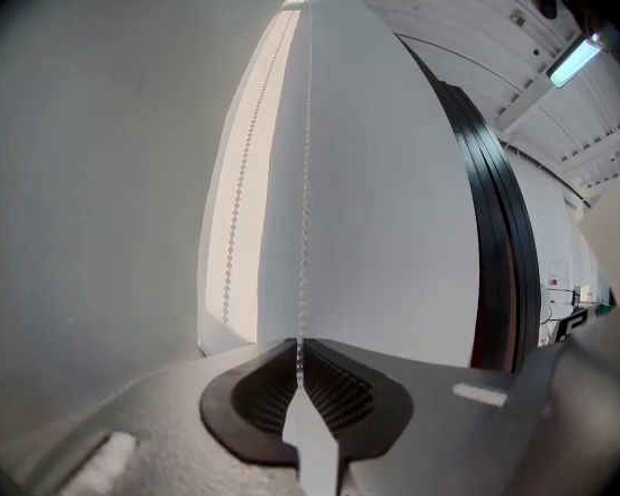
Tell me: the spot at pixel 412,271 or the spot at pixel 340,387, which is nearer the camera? spot at pixel 340,387
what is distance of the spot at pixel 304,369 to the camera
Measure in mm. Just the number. 93
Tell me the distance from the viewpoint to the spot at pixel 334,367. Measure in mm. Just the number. 72
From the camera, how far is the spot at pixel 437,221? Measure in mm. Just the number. 143
